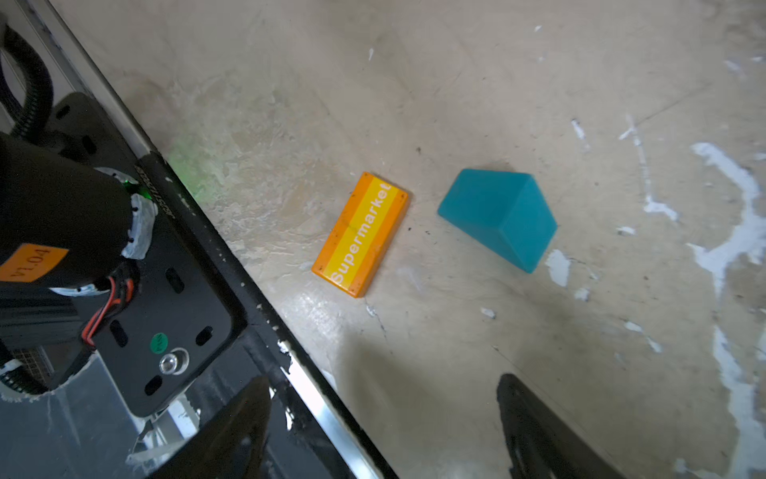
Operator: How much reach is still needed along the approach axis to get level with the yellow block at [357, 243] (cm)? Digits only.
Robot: 6.2
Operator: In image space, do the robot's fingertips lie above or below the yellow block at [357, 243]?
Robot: below
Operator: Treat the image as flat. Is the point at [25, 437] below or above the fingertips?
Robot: below
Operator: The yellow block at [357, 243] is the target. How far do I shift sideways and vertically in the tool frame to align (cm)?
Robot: 1.1 left, 2.2 up
